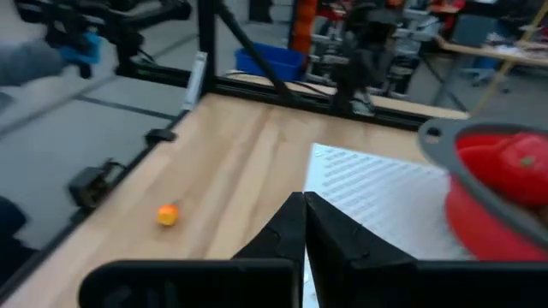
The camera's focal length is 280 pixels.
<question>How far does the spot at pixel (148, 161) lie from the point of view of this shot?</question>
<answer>About 50.7 cm from the camera.</answer>
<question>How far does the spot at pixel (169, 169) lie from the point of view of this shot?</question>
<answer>About 49.7 cm from the camera.</answer>
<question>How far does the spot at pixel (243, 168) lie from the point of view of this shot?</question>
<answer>About 52.0 cm from the camera.</answer>
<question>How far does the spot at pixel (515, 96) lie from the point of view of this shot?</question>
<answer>About 336.5 cm from the camera.</answer>
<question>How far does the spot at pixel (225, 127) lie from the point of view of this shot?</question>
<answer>About 62.4 cm from the camera.</answer>
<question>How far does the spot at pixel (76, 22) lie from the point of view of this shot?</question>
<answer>About 54.2 cm from the camera.</answer>
